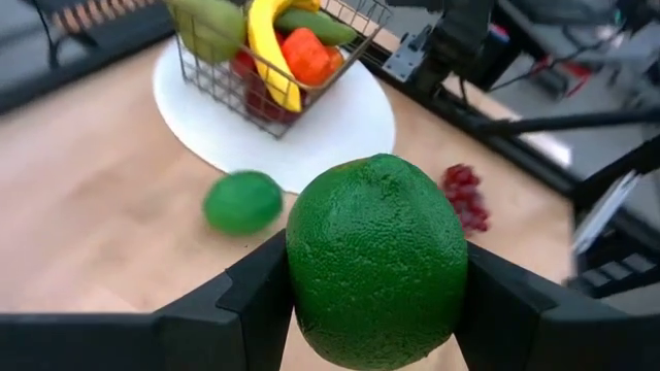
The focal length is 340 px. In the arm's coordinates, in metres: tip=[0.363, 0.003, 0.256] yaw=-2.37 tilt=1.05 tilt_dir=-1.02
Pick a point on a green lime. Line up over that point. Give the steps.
Green lime: pixel (376, 257)
Spot straight below the gripper: (363, 246)
Error right in the image ≈ -0.010 m, after correcting for the viewing angle (in raw pixels, the point is right of the landing spot)
Error up in the image ≈ -0.017 m
Image right, in the arm's axes = (cos(yaw), sin(yaw)) = (cos(-2.37), sin(-2.37)) = (-0.717, -0.697)
Image up, in the arm's axes = (-sin(yaw), cos(yaw)) = (0.697, -0.717)
Move = error right * image right + error up * image up = -0.010 * (-0.717, -0.697) + (-0.017) * (0.697, -0.717) = (-0.005, 0.019) m
Target = tip + move = (0.363, 0.003) + (-0.005, 0.019) = (0.358, 0.022) m
Distance to move = sqrt((-0.005)^2 + 0.019^2) = 0.01965 m
Lined up already (within 0.02 m)? 0.01965 < 0.02, so yes
